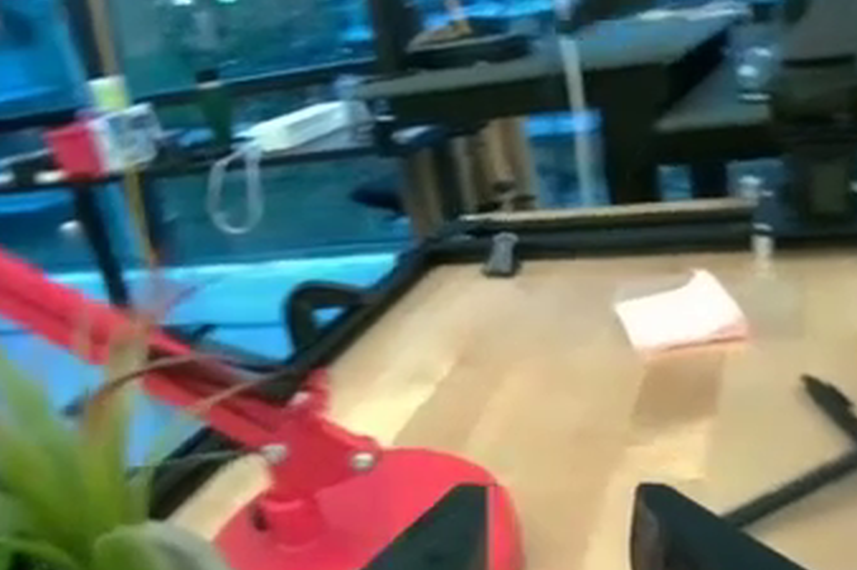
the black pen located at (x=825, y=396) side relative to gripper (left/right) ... Right
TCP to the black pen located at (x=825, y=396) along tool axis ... 34.3 cm
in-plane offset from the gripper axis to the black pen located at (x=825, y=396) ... Right by 18.6 cm and down by 11.3 cm
